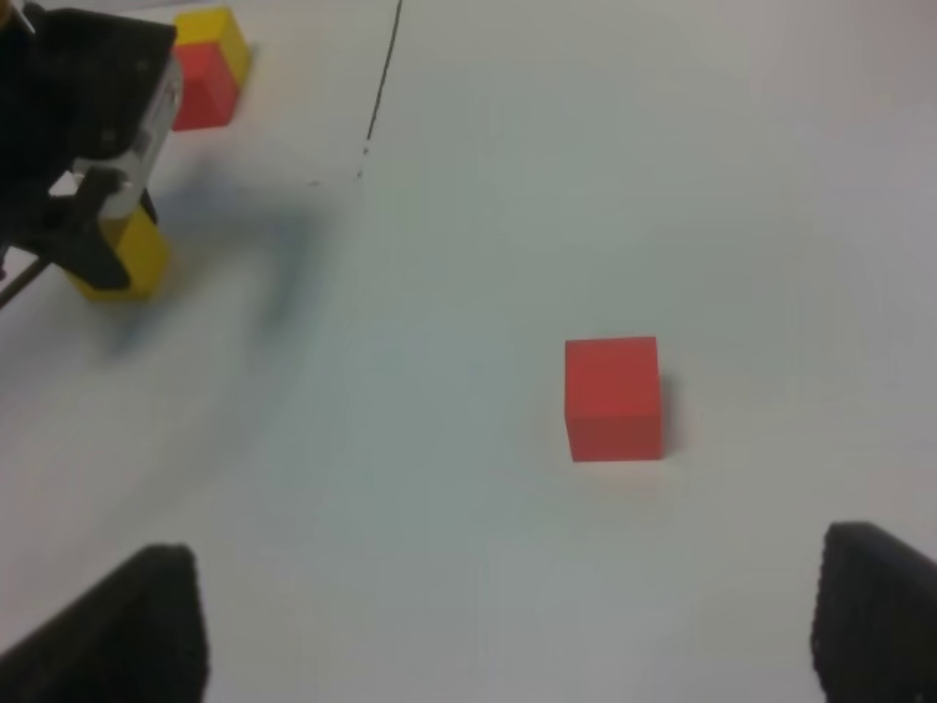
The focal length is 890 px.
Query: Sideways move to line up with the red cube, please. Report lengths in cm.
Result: It's 6.4 centimeters to the right.
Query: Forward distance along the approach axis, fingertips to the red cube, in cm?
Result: Roughly 23.6 centimeters.
